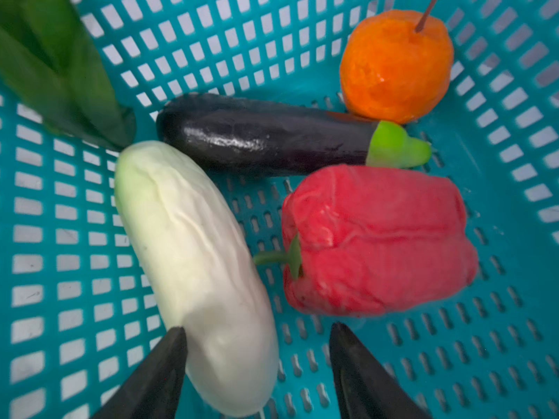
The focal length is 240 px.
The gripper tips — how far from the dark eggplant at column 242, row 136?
about 9.1 cm
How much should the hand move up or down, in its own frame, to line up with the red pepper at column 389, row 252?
up by 3.5 cm
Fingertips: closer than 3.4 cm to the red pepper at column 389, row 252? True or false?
false
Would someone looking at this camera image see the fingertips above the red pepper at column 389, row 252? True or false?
false
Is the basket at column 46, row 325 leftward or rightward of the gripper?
left
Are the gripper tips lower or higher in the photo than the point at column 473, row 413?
higher
